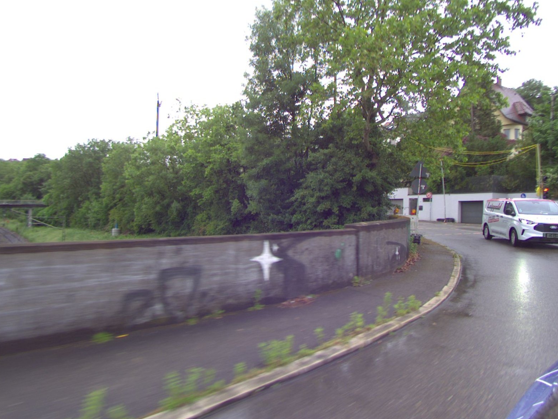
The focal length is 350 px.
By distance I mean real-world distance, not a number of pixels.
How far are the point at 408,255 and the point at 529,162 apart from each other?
28.1 m

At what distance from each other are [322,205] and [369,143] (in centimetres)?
324

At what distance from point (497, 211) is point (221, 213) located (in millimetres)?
20633

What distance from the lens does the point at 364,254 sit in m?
6.70

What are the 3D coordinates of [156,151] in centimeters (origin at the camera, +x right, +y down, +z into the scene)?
(-1356, -615, 3823)

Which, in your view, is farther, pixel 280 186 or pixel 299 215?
pixel 280 186

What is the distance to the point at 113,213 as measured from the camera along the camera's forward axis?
165 ft

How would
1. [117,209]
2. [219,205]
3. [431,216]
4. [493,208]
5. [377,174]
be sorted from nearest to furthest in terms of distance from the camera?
[377,174], [493,208], [219,205], [431,216], [117,209]

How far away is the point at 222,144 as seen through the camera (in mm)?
29193

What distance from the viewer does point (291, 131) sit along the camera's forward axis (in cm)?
1836

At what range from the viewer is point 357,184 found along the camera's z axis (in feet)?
50.9

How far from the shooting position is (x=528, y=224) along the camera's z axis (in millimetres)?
14204

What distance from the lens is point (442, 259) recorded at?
996cm

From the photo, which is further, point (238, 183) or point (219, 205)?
point (219, 205)

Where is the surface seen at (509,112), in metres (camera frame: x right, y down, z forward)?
(26.80, -10.89, 42.35)

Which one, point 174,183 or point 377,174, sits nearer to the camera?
point 377,174

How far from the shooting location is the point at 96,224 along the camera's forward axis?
202 ft

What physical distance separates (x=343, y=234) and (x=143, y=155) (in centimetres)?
3566

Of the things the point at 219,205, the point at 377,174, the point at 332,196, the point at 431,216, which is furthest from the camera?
the point at 431,216

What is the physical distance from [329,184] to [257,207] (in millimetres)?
5948

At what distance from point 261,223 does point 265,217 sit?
770cm

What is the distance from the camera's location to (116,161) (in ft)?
158

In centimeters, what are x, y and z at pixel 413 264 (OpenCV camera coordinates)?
(333, 131, 895)
